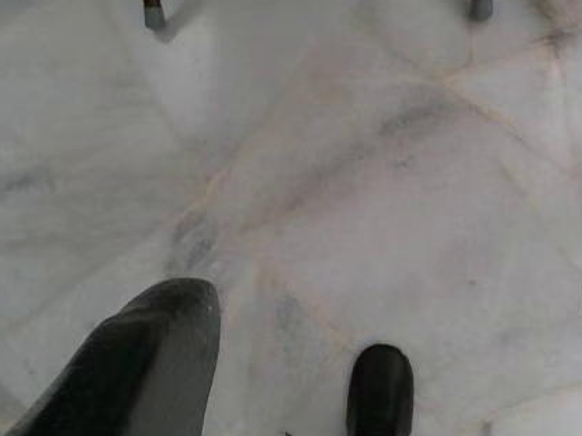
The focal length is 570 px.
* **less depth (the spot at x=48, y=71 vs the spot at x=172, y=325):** the spot at x=172, y=325
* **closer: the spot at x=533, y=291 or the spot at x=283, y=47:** the spot at x=533, y=291
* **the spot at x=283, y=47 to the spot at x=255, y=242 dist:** 24.6 cm
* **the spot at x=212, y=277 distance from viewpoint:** 69.7 cm
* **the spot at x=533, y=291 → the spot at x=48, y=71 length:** 68.0 cm
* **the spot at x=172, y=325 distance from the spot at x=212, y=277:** 62.7 cm
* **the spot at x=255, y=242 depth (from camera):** 69.4 cm
